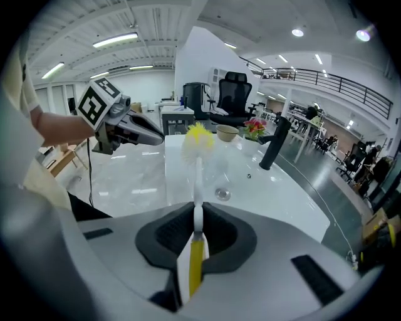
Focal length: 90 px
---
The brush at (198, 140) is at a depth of 157 mm.
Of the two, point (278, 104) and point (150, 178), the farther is point (278, 104).
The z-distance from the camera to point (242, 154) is 384 mm.
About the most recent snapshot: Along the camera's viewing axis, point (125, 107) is 164 mm out.
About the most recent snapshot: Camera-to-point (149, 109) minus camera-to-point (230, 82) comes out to 3392 mm.
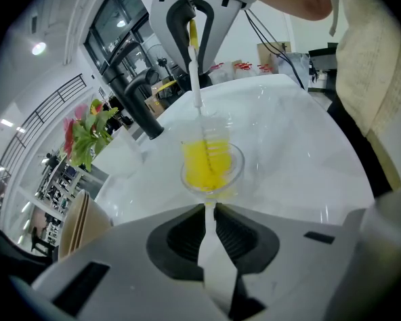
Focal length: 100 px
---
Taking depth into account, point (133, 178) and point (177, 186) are 102 mm apart.
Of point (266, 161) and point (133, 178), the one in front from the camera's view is point (266, 161).
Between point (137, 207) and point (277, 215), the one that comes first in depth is point (277, 215).
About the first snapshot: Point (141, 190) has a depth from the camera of 1036 mm.
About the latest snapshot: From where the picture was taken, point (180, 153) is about 165 mm away.
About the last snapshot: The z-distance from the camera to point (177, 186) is 123 mm.
